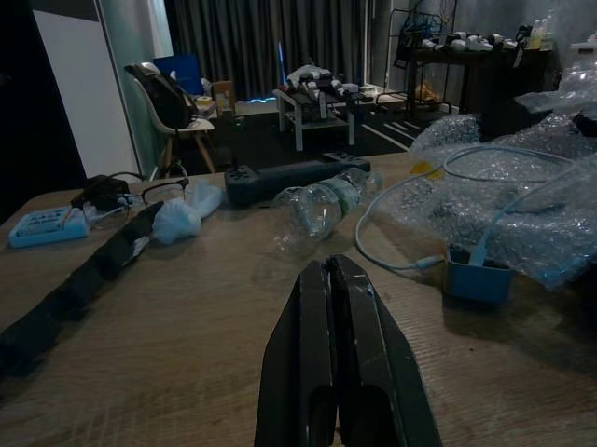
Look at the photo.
- I'd like to know the distance between the spot at (309,331) and the spot at (143,323). Give it in inches.
- About 10.5 inches.
- What is the depth value of the spot at (519,239), in inches?
- About 11.4 inches.
- Checking: how far is the spot at (519,239) from the spot at (557,192), in inches?
- About 2.2 inches.
- Is the spot at (143,323) further away from the camera than the spot at (341,264)? Write 1 for yes and 0 for no.
- 1
- What's nearer the camera in this picture, the spot at (218,244) or the spot at (266,280)?
- The spot at (266,280).
- Does the spot at (309,331) lie farther from the camera than the spot at (557,192)? Write 1 for yes and 0 for no.
- 0
